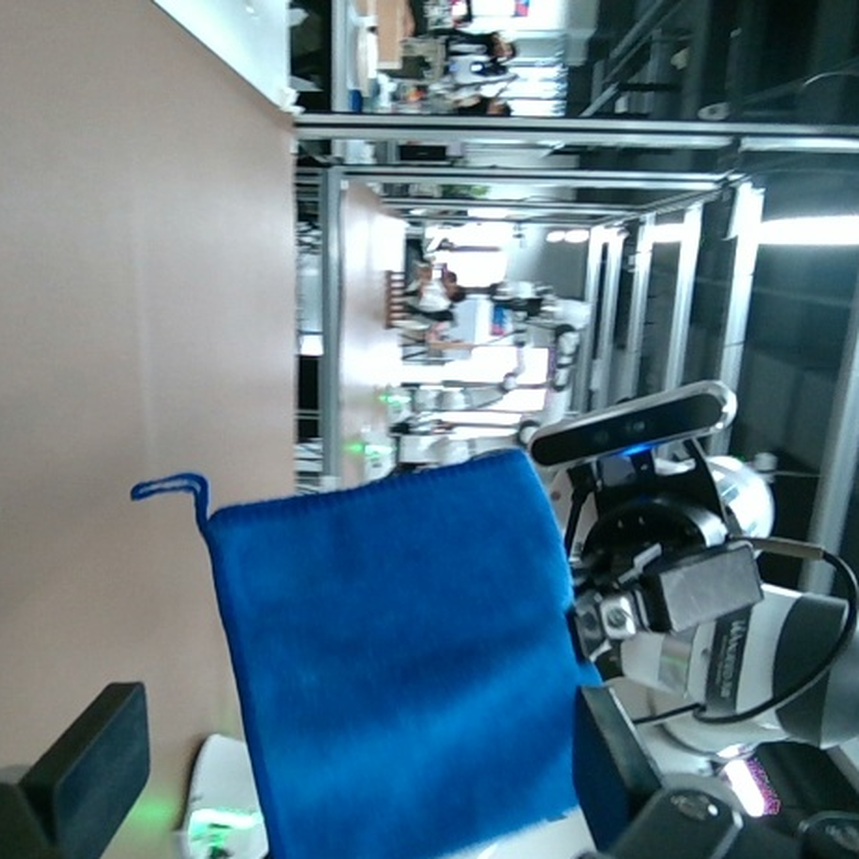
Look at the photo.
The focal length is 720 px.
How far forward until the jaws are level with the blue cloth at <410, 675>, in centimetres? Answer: 5.6 cm or so.
